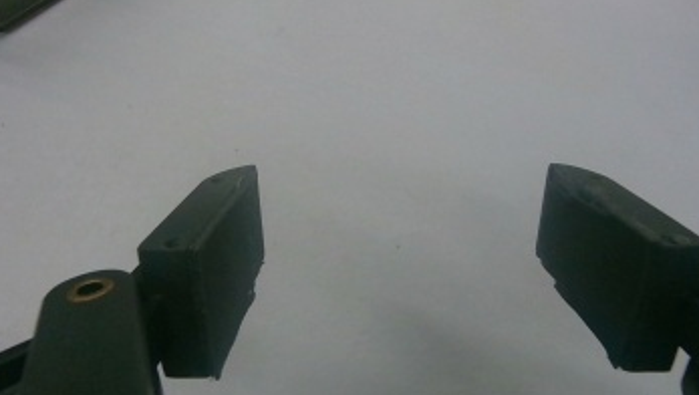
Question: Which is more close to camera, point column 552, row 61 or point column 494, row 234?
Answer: point column 494, row 234

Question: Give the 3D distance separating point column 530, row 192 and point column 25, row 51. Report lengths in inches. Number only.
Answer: 9.4

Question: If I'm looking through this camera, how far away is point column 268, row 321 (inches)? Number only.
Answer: 5.2

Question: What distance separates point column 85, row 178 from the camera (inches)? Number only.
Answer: 6.5

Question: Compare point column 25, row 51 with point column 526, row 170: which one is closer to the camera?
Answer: point column 526, row 170

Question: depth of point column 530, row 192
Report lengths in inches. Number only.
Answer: 6.4

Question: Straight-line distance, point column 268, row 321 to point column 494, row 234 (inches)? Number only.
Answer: 3.2

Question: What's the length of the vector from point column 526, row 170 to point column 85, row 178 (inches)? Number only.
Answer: 6.6

